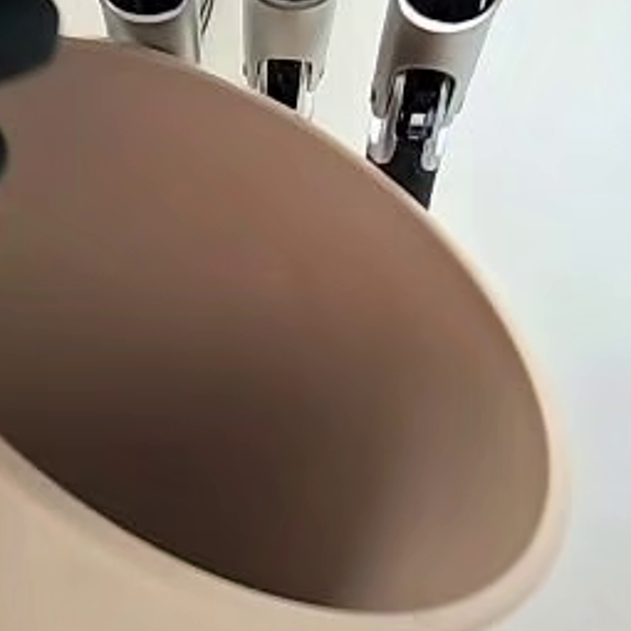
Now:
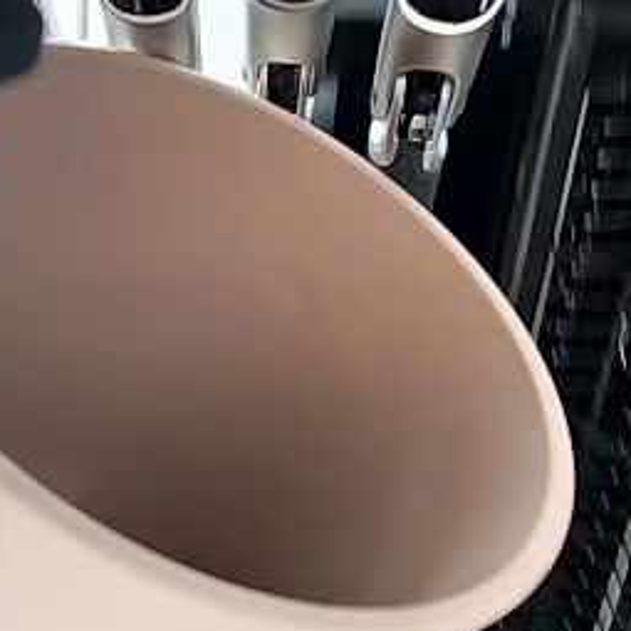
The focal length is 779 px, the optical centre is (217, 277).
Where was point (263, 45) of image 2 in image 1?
moved
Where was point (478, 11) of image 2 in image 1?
on the gripper
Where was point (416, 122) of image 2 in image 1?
on the gripper
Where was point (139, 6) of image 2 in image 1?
on the gripper
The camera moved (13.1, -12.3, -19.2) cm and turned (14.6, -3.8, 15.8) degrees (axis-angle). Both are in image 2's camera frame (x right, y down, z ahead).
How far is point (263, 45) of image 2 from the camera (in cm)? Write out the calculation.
In image 1: it moved, so can't triangulate
Estimated depth ≈ 14.4 cm
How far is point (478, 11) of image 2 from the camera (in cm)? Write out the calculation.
In image 1: it moves with the camera, so can't triangulate
Estimated depth ≈ 13.1 cm
